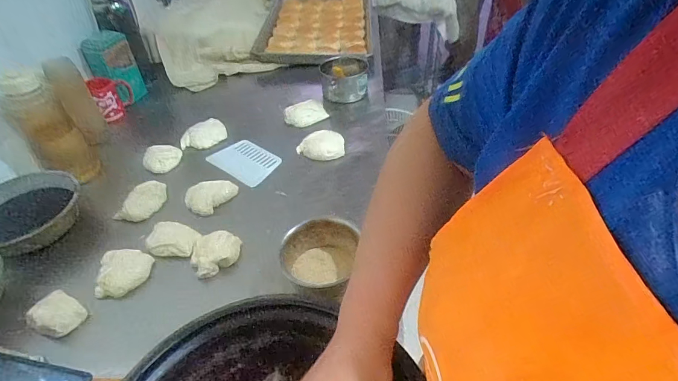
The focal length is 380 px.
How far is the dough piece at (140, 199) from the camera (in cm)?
70.2
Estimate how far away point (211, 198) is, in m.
0.694
